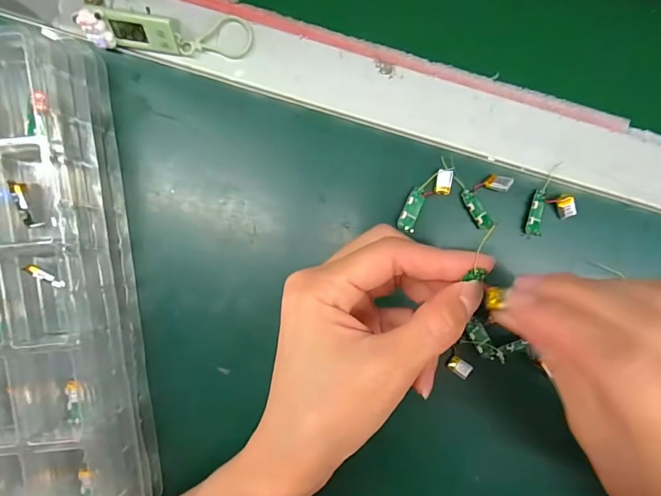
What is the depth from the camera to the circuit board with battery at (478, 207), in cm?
27.1
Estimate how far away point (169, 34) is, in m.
0.255
